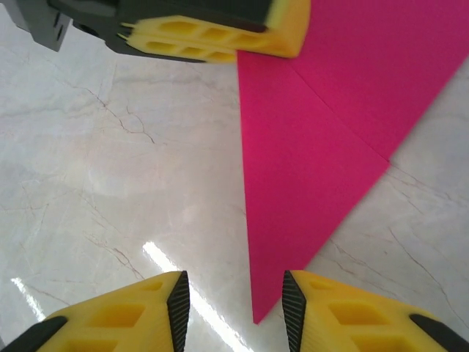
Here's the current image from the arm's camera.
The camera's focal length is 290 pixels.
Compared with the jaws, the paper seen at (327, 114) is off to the right.
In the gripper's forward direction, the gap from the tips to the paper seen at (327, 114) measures six centimetres.
